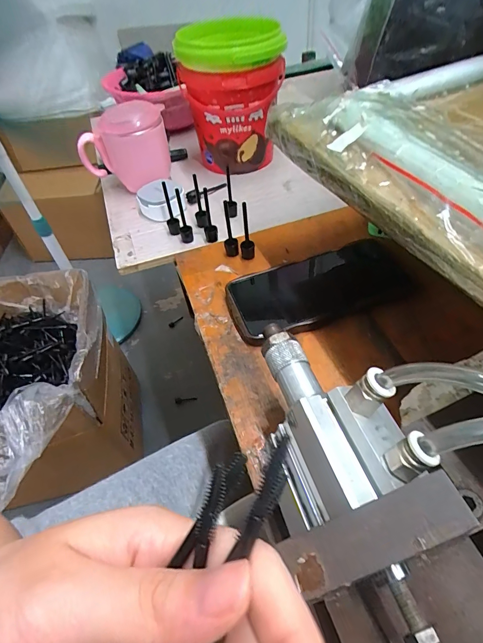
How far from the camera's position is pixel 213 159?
1.661 feet

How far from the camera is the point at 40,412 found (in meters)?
0.561

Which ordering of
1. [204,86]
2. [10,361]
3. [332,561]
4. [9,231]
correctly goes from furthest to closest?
[9,231]
[10,361]
[204,86]
[332,561]

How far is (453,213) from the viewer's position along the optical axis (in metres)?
0.176

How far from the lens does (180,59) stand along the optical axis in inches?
16.89

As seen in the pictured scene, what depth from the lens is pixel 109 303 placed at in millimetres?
1360

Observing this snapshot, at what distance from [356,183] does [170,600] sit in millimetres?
222

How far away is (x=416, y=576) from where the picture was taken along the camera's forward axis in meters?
0.169

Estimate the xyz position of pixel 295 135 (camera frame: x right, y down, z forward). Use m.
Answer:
(0.042, -0.144, 0.278)

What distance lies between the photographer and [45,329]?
32.54 inches

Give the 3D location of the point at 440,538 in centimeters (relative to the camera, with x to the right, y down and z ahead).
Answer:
(6.6, 7.2, 12.0)

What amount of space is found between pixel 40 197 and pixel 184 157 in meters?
1.120

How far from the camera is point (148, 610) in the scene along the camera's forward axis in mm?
94

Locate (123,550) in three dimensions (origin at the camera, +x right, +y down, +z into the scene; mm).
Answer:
(-37, 72, 112)

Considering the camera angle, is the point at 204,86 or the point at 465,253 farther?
the point at 204,86

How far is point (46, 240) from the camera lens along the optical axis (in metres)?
1.048

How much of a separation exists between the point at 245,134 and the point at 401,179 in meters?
0.321

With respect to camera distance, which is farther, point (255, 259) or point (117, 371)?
point (117, 371)

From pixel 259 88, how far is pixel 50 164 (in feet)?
4.054

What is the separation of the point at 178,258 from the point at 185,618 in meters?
0.343

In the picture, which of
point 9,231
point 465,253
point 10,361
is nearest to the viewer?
point 465,253

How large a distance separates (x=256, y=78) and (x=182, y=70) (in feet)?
0.318

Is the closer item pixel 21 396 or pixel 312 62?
pixel 21 396
